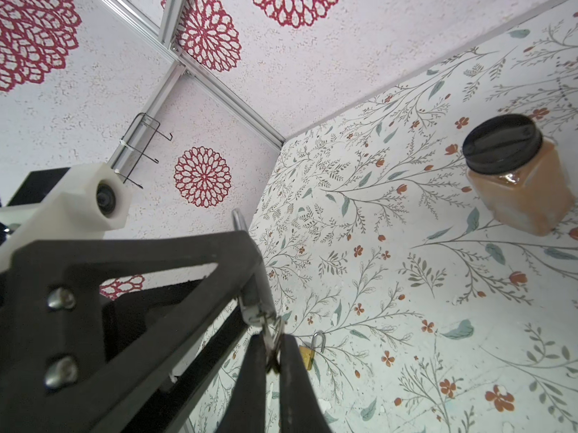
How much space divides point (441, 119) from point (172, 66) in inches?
25.84

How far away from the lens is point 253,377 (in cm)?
7.0

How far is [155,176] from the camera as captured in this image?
0.63 m

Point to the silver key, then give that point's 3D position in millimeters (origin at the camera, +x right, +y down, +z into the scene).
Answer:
[269, 342], at (-8, 43, 90)

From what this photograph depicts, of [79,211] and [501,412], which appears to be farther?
[501,412]

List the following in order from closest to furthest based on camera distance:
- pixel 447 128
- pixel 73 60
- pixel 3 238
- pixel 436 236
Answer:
pixel 3 238 → pixel 436 236 → pixel 447 128 → pixel 73 60

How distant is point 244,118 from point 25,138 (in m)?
0.53

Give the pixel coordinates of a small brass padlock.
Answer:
(306, 356)

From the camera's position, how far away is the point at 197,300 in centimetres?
8.0

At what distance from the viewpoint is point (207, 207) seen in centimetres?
71.1

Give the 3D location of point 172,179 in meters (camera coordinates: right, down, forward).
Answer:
(-0.325, -0.097, 0.653)

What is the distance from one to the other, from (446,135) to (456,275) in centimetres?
18.8

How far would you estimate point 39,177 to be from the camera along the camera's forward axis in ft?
0.42

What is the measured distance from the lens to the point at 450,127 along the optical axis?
0.35m

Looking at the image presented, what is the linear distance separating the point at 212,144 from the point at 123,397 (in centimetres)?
73.7

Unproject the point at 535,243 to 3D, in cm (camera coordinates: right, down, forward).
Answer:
(21.8, 2.2, 23.1)

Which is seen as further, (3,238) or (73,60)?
(73,60)

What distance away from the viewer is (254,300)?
94mm

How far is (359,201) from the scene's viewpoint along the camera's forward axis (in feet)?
1.37
